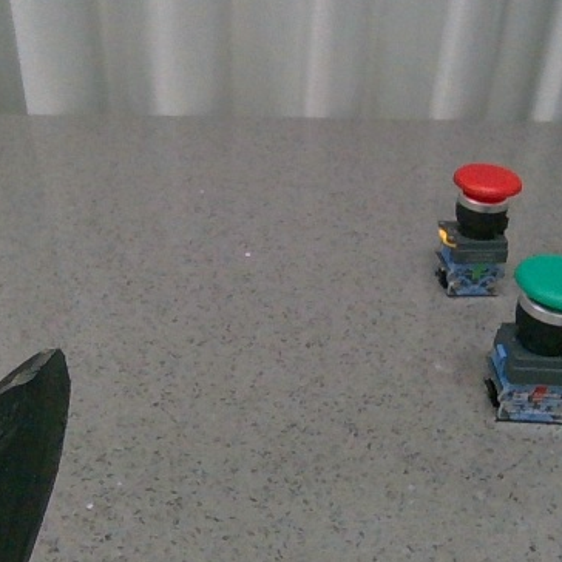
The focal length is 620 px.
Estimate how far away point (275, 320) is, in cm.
36.0
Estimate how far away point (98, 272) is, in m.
0.40
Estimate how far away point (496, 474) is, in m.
0.27
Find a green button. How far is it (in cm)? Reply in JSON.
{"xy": [559, 283], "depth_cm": 26.3}
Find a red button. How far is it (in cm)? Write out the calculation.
Position in the image: (484, 182)
Edges: (454, 182), (521, 182)
Apparent size = 521 − 454 = 67 px
Real size ≈ 3.7 cm
Distance = focal length × real size ÷ apparent size = 620 × 3.7 ÷ 67 = 34.2 cm
